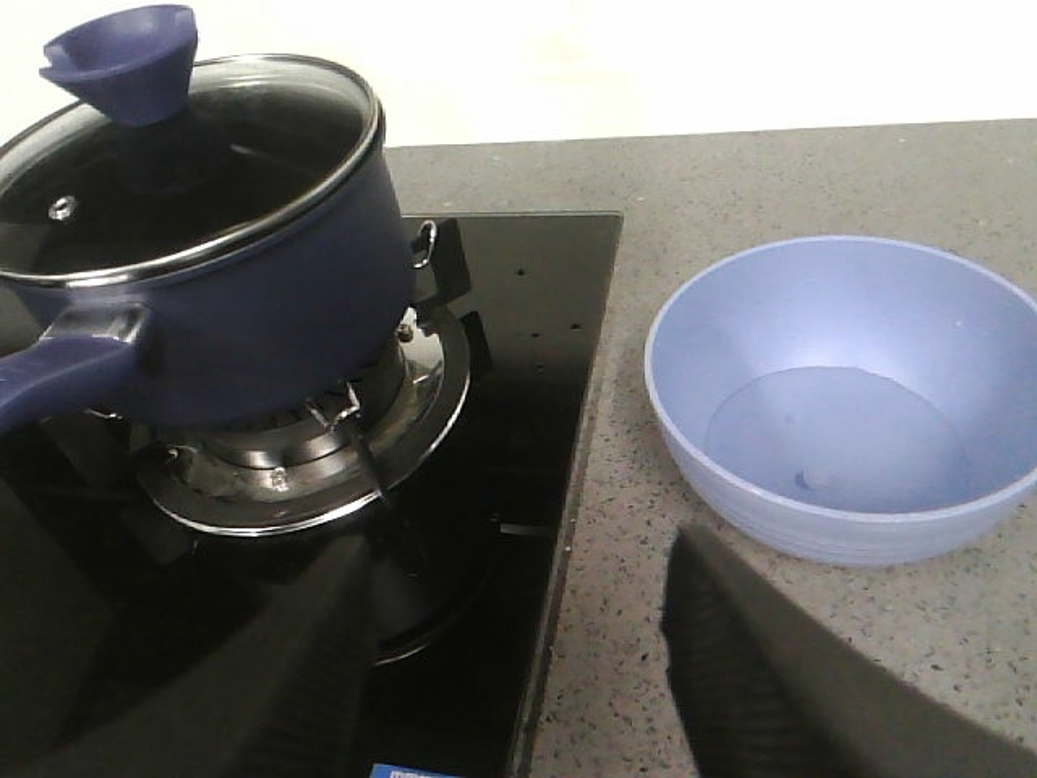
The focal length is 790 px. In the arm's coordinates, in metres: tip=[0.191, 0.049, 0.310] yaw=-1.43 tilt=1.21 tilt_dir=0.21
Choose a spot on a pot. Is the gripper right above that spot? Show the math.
Pot: pixel (206, 247)
Spot straight below the gripper: below the picture
Error right in the picture ~ -0.113 m
Error up in the picture ~ 0.166 m
Picture right, in the arm's axes = (cos(yaw), sin(yaw)) = (cos(-1.43), sin(-1.43)) = (0.140, -0.990)
Picture up, in the arm's axes = (-sin(yaw), cos(yaw)) = (0.990, 0.140)
Move = error right * picture right + error up * picture up = -0.113 * (0.140, -0.990) + 0.166 * (0.990, 0.140) = (0.149, 0.135) m
Target = tip + move = (0.191, 0.049) + (0.149, 0.135) = (0.340, 0.184) m
Length of the move = sqrt(0.149**2 + 0.135**2) = 0.201 m
Lined up (within 0.02 m)? 0.201 >= 0.02, so no
